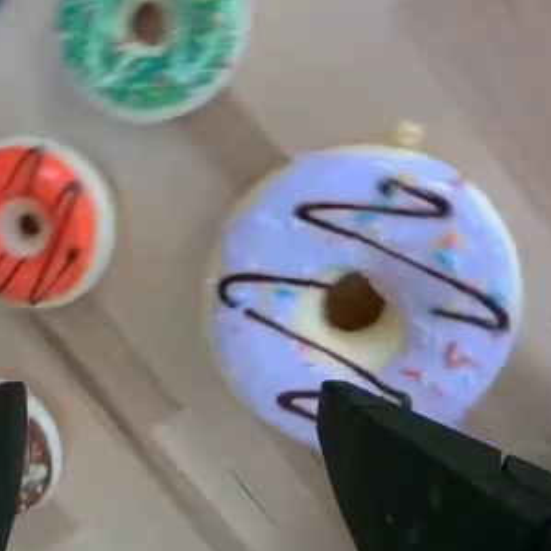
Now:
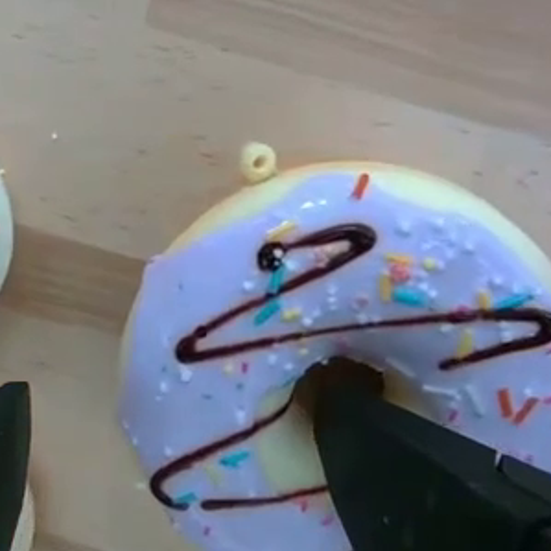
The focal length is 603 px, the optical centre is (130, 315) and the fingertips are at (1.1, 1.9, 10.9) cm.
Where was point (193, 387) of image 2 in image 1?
[292, 235]
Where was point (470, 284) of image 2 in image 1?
[481, 273]
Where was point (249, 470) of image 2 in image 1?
[288, 305]
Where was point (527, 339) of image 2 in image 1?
[486, 321]
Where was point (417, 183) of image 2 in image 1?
[488, 201]
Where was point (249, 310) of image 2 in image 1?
[358, 210]
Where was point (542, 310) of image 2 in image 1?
[505, 312]
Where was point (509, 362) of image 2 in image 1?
[468, 329]
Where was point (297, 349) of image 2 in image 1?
[363, 251]
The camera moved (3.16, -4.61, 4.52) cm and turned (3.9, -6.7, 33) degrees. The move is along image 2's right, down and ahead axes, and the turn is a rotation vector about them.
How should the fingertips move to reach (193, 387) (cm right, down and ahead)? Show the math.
Match in image 1: (292, 235)
Lens distortion: small
Corrected for the turn = (292, 235) rotated by (-3.9, 6.7, -33) degrees = (303, 176)
Shift in y = 176 − 387 = -211 px
Pixels from centre = 176 − 315 = -139 px
Depth = (focal length × move down − pixels from centre × move ahead) / shift = (603 × (-4.61) − (-139) × 4.52) / (-211) = (-2779.83 − (-628.28)) / (-211) = -2151.55 / (-211) = 10.2 cm
Right of the camera = (x − centre x) × depth / focal length = (193 − 130) × 10.2 / 603 = 1.1 cm
Down from the camera = (y − centre y) × depth / focal length = (387 − 315) × 10.2 / 603 = 1.2 cm
Offset = (right, down, depth) − fingertips = (1.1, 1.2, 10.2) − (1.1, 1.9, 10.9) = (0.0, -0.7, -0.7) cm
Is that point where the fingertips would close? yes
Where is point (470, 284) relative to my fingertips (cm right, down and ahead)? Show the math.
Match in image 1: (481, 273)
Lens distortion: small
Corrected for the turn = (481, 273) rotated by (-3.9, 6.7, -33) degrees = (498, 95)
Shift in y = 95 − 284 = -189 px
Pixels from centre = 95 − 315 = -220 px
Depth = (focal length × move down − pixels from centre × move ahead) / shift = (603 × (-4.61) − (-220) × 4.52) / (-189) = (-2779.83 − (-994.4)) / (-189) = -1785.43 / (-189) = 9.4 cm
Right of the camera = (x − centre x) × depth / focal length = (470 − 130) × 9.4 / 603 = 5.3 cm
Down from the camera = (y − centre y) × depth / focal length = (284 − 315) × 9.4 / 603 = -0.5 cm
Offset = (right, down, depth) − fingertips = (5.3, -0.5, 9.4) − (1.1, 1.9, 10.9) = (4.2, -2.4, -1.5) cm
Is that point where the fingertips would close? no
